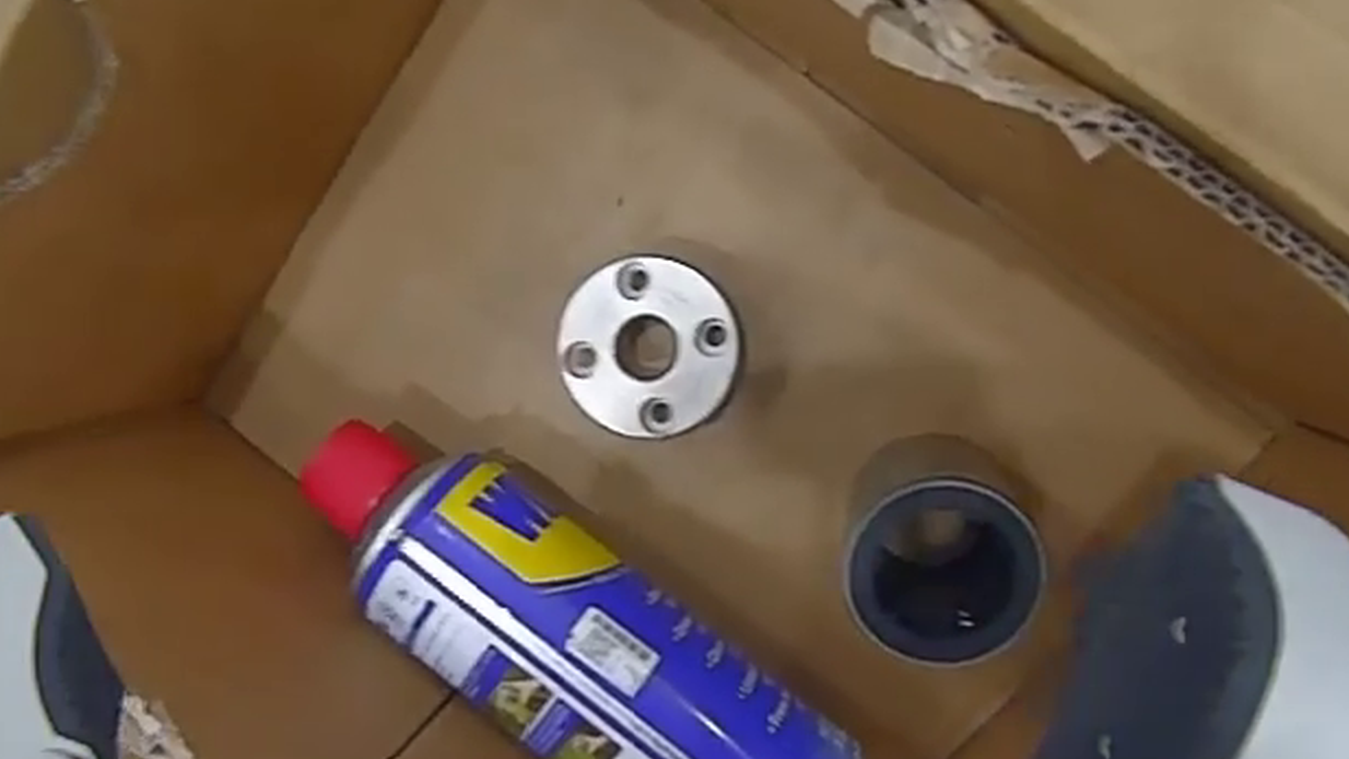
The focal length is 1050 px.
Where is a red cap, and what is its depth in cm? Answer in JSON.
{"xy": [357, 466], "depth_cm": 37.3}
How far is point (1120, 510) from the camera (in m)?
0.34
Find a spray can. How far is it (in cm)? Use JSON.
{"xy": [473, 571], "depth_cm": 34.1}
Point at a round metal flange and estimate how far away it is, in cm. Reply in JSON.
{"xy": [648, 340], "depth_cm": 35.4}
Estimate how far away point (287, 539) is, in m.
0.38
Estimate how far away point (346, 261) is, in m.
0.39
